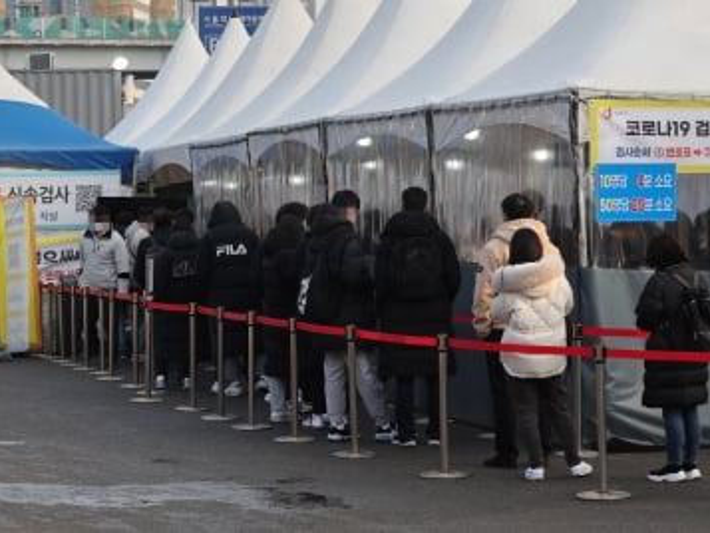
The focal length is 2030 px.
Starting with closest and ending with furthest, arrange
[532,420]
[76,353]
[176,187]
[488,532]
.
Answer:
[488,532]
[532,420]
[76,353]
[176,187]

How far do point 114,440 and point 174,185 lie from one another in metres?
16.5

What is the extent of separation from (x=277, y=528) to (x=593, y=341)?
4033 mm

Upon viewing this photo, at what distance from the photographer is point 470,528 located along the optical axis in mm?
10280

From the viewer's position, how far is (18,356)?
24.7 metres

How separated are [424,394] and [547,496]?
502 centimetres

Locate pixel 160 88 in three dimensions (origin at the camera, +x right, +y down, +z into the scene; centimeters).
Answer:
(-362, -330, 3773)

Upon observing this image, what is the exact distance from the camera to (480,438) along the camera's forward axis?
47.7ft

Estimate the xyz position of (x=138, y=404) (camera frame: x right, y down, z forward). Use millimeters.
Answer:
(-1887, 1203, 17708)

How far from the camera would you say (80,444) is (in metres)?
14.4

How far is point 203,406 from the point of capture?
57.4 feet

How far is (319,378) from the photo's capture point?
15.4 m

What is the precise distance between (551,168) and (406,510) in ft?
12.5

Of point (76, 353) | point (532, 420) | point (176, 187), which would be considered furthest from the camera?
point (176, 187)

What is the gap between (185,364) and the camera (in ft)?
65.8

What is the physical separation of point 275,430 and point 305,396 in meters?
0.98

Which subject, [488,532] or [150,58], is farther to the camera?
[150,58]

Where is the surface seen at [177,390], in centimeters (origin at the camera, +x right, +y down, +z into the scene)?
(-168, 118, 1927)

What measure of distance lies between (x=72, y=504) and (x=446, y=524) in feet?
7.12

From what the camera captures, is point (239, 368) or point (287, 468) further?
point (239, 368)

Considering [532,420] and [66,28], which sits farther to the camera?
[66,28]

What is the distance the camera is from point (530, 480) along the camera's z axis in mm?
12091

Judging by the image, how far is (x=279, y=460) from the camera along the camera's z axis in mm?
13392
